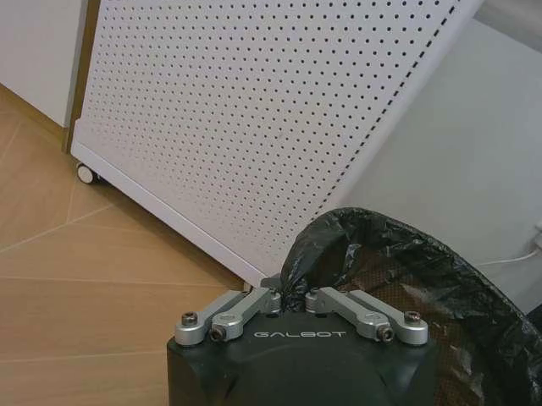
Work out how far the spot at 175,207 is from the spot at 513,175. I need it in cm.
87.1 cm
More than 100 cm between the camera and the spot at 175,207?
no
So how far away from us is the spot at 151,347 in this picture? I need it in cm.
54.5 cm
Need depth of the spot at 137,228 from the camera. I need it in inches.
29.1 in
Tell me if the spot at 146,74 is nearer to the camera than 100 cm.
yes
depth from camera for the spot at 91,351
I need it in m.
0.499 m
